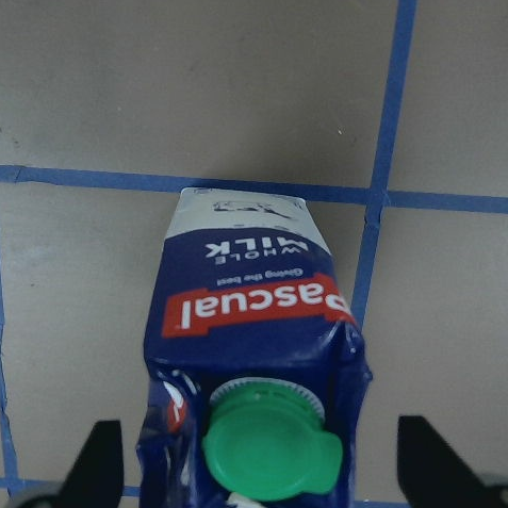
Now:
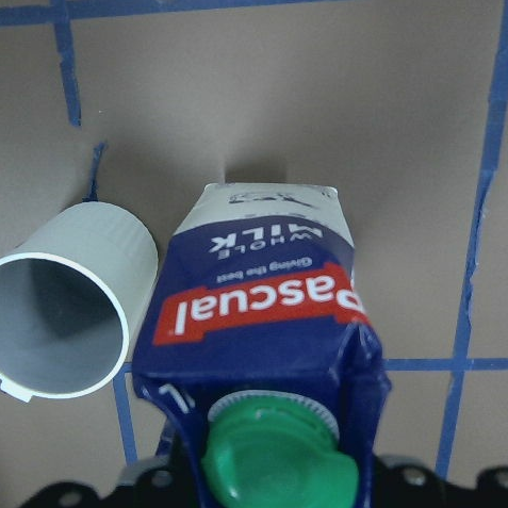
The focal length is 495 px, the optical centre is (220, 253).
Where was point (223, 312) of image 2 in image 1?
moved
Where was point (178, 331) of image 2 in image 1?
moved
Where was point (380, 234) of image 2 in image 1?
out of view
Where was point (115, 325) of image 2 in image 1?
out of view
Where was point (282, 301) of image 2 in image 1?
moved
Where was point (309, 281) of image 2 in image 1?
moved
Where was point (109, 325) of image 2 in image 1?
out of view
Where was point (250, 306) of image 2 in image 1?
moved
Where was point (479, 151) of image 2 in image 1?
out of view
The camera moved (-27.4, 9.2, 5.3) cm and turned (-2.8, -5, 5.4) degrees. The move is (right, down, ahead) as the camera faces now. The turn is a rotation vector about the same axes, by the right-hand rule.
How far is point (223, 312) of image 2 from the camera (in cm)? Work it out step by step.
Match in image 1: it moved, so can't triangulate
Depth ≈ 12.7 cm
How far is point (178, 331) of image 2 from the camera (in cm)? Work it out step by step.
Match in image 1: it moved, so can't triangulate
Depth ≈ 12.5 cm
